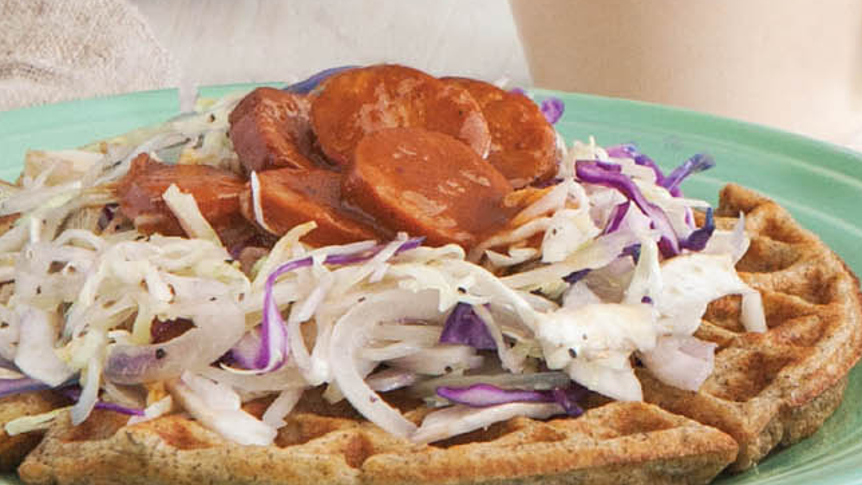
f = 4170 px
[request] Given pixel [31, 66] and the chorizo slice at pixel [430, 186], return the one farther from the camera. Tell me briefly.
[reply] pixel [31, 66]
[request] distance from camera to the waffle? In cm, please. Answer in a sentence.
[reply] Its depth is about 63.7 cm.
[request] How long would a straight line from the waffle at pixel [360, 449] to pixel [412, 359] be? In cm, please. Tell me briefly.
[reply] Just about 2.0 cm.
[request] What's the depth to pixel [97, 387]? In cm, please. Tell me briefly.
[reply] Maybe 64.4 cm.
[request] What distance is pixel [823, 377] from the camera at? In cm, please. Answer in a sentence.
[reply] Pixel [823, 377] sits about 65.7 cm away.
